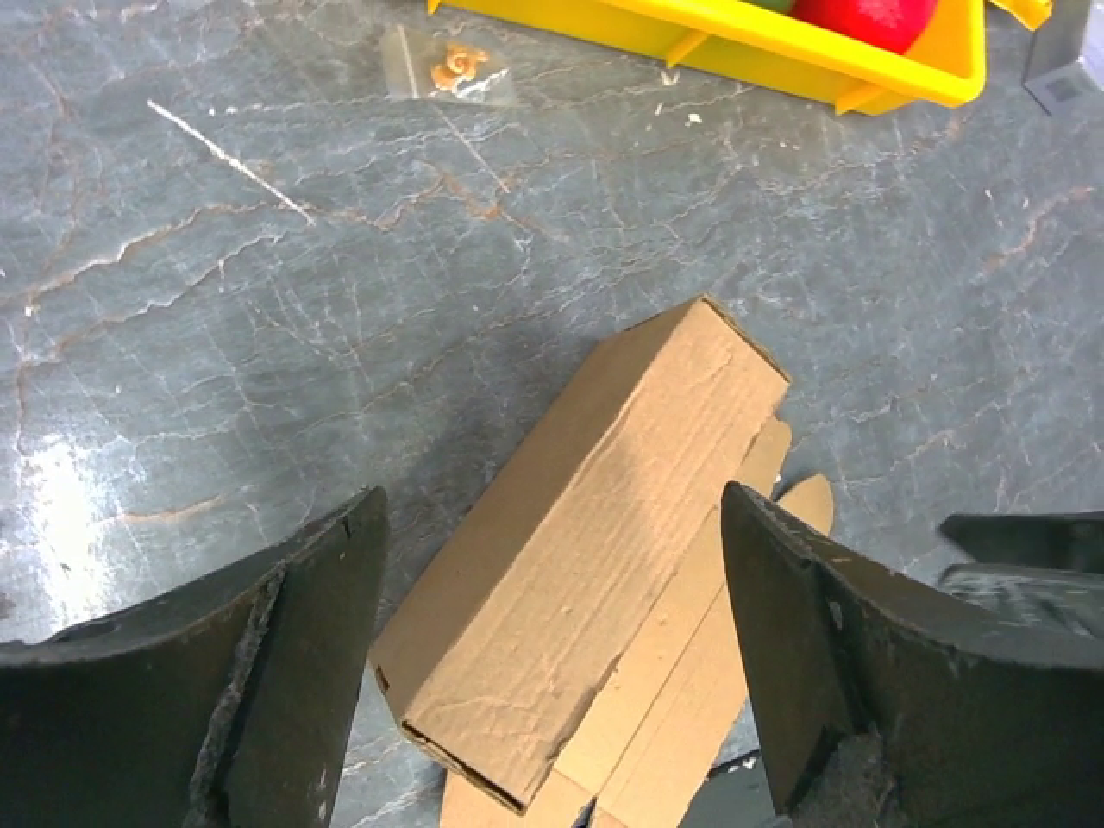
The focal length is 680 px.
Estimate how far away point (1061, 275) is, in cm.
52.9
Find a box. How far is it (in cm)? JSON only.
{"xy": [495, 656], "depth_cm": 20.7}
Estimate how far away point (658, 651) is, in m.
0.34
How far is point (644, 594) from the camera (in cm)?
22.7
